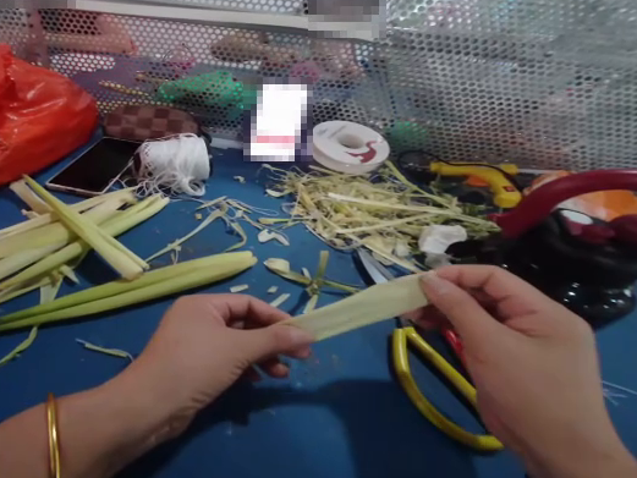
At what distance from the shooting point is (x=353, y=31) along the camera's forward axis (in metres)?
0.469

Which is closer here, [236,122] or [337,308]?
[337,308]

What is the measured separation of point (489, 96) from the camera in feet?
1.818

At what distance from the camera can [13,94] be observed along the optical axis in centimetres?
31.7

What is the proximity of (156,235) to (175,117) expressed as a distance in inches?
10.23

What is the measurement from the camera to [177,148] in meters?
0.428

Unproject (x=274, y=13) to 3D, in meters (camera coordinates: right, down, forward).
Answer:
(-0.044, -0.392, 0.437)

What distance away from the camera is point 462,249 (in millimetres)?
419

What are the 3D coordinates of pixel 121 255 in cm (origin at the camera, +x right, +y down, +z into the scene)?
(-17.5, 2.5, 32.7)

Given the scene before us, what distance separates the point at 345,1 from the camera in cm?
43.3

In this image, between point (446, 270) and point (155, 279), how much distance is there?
0.222m

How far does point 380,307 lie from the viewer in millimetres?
295

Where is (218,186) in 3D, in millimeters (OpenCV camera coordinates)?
(-128, -88, 491)

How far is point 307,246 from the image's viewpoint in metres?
0.448

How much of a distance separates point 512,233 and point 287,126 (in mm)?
333

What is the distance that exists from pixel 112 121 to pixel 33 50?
19.0cm

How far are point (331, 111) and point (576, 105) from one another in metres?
0.305

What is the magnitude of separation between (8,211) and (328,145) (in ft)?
1.403

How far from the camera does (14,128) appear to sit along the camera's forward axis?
324mm
